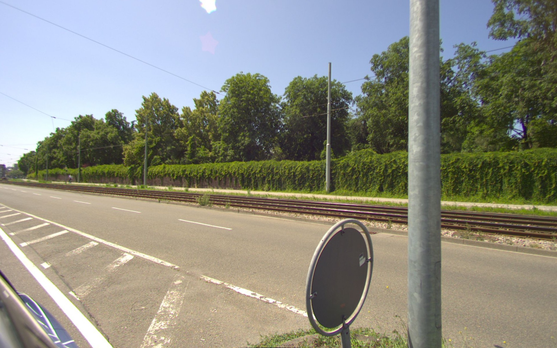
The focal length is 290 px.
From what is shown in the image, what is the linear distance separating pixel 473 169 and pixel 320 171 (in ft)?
34.9

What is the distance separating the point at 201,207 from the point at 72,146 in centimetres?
7456

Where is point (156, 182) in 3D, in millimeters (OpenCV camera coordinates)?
(-17397, 1368, 42709)

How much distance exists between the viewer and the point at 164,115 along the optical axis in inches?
1945

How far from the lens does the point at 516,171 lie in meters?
16.0

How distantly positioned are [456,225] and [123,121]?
263ft

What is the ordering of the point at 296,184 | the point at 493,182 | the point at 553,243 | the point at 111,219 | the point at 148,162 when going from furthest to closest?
the point at 148,162
the point at 296,184
the point at 493,182
the point at 111,219
the point at 553,243

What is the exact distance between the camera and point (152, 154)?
45209mm

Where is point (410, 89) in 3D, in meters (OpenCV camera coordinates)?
(0.77, -0.46, 1.63)

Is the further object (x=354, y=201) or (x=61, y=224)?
(x=354, y=201)

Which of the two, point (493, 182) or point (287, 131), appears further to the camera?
point (287, 131)

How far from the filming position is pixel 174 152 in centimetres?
4694

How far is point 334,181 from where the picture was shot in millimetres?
23240

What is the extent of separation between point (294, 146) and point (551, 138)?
26754 millimetres

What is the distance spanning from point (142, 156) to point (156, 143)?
9.67 ft

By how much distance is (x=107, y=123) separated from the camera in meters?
75.0

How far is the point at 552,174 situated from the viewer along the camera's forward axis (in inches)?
594

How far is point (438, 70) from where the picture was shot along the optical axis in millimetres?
1552

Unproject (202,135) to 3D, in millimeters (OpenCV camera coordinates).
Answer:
(-11532, -5938, 46820)

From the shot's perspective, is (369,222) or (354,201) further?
(354,201)

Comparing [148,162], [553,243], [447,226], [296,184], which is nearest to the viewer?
[553,243]

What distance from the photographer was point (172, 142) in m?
48.1

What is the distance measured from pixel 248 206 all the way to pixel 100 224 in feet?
27.9
